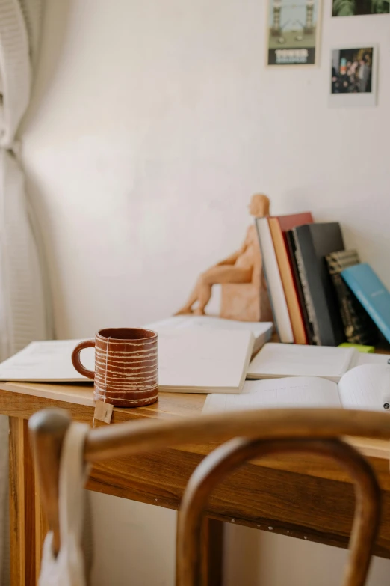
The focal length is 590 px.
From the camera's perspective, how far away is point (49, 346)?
106 centimetres

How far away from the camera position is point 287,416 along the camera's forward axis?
39 cm

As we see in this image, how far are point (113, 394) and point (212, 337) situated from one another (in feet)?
1.02

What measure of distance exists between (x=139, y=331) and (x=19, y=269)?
2.50 feet

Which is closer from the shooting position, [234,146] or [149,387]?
[149,387]

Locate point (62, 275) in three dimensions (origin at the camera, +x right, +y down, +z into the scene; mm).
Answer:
(-367, -50, 1636)

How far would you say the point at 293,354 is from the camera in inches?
41.4

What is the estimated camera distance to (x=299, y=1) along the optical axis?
1.31 metres

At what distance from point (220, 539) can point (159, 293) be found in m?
0.63

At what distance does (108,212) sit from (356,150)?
2.11ft

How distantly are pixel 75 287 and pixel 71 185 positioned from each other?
275 mm

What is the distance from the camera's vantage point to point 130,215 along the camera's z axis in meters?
1.53

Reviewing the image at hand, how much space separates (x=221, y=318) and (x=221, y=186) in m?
0.34

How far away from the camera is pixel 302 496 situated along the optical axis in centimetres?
71

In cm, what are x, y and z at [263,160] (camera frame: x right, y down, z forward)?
(16, -31, 138)

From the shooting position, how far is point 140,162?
1.50 meters

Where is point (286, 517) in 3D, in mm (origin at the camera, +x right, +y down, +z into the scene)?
(113, 276, 728)

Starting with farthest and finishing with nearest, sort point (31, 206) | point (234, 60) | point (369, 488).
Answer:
point (31, 206) > point (234, 60) > point (369, 488)

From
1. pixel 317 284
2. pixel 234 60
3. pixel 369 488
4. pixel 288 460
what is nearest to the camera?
pixel 369 488

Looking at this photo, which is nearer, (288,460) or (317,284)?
(288,460)

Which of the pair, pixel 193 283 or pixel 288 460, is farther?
pixel 193 283

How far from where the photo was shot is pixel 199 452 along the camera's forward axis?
2.48ft

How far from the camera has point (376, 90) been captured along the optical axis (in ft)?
4.12
